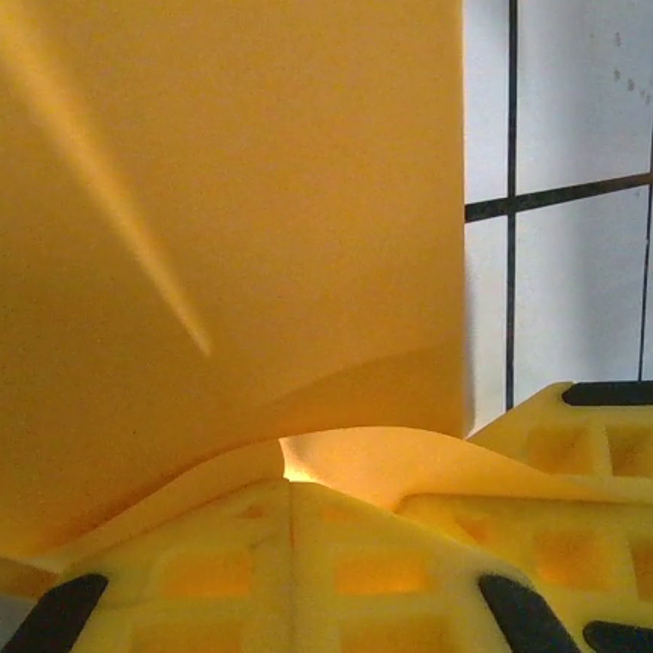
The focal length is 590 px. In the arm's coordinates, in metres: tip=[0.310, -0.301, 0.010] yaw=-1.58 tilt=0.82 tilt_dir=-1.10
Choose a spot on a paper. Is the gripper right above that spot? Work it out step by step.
Paper: pixel (172, 189)
Going straight down, the gripper lands at: (273, 507)
Offset right in the picture: about -0.018 m
Offset up in the picture: about 0.050 m
Picture right, in the arm's axes = (cos(yaw), sin(yaw)) = (cos(-1.58), sin(-1.58)) = (-0.009, -1.000)
Picture up, in the arm's axes = (-sin(yaw), cos(yaw)) = (1.000, -0.009)
Move = offset right * picture right + offset up * picture up = -0.018 * (-0.009, -1.000) + 0.050 * (1.000, -0.009) = (0.050, 0.018) m
Goal = tip + move = (0.310, -0.301) + (0.050, 0.018) = (0.360, -0.283) m
Distance to move = sqrt(0.050^2 + 0.018^2) = 0.053 m
Lined up (within 0.02 m)? 0.053 >= 0.02, so no
